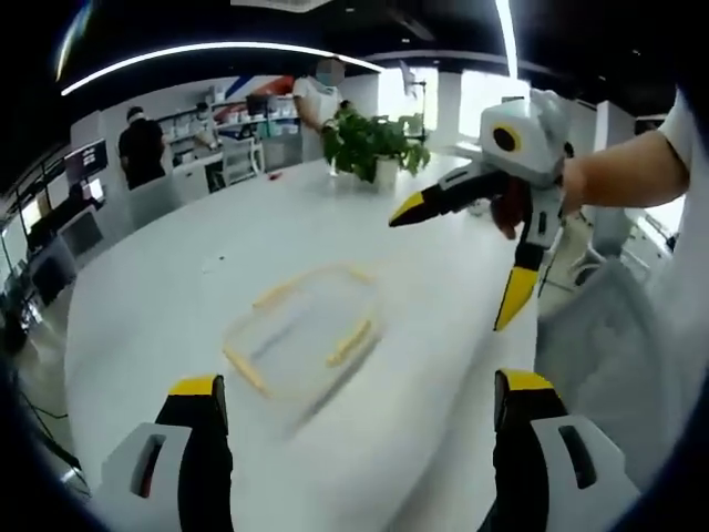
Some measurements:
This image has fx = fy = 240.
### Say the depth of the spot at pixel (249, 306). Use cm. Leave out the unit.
33.5

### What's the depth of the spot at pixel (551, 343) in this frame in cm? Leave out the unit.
26.7

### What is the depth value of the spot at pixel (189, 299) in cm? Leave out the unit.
33.6

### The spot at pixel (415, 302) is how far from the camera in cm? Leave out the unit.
35.2

